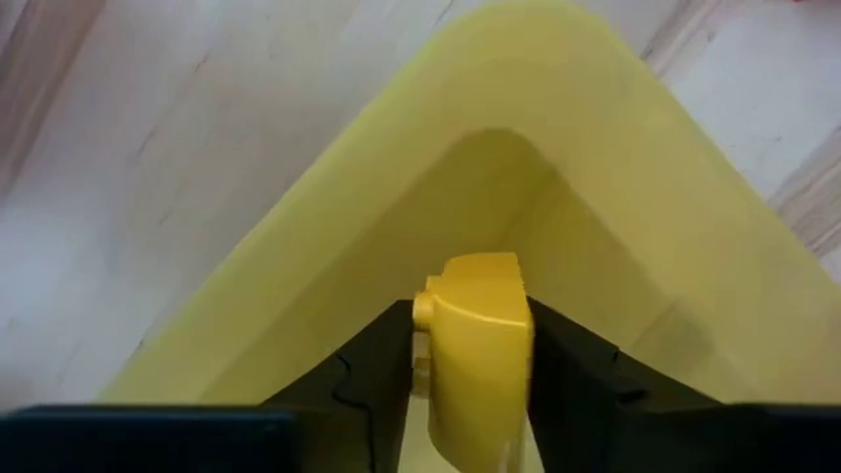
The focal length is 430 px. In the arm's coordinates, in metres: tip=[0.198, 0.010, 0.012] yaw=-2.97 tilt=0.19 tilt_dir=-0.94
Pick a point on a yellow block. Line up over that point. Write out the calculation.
Yellow block: pixel (475, 344)
Where the gripper would land: (463, 315)
Error right in the image: about 0.002 m
Error up in the image: about 0.005 m (measured parallel to the ground, though from here the point appears below the landing spot)
Image right, in the arm's axes = (cos(yaw), sin(yaw)) = (cos(-2.97), sin(-2.97)) = (-0.985, -0.171)
Image up, in the arm's axes = (-sin(yaw), cos(yaw)) = (0.171, -0.985)
Move = error right * image right + error up * image up = 0.002 * (-0.985, -0.171) + 0.005 * (0.171, -0.985) = (-0.001, -0.005) m
Goal = tip + move = (0.198, 0.010) + (-0.001, -0.005) = (0.197, 0.005) m
Distance to move = sqrt((-0.001)^2 + (-0.005)^2) = 0.005 m
Already lined up (within 0.02 m)? 0.005 < 0.02, so yes
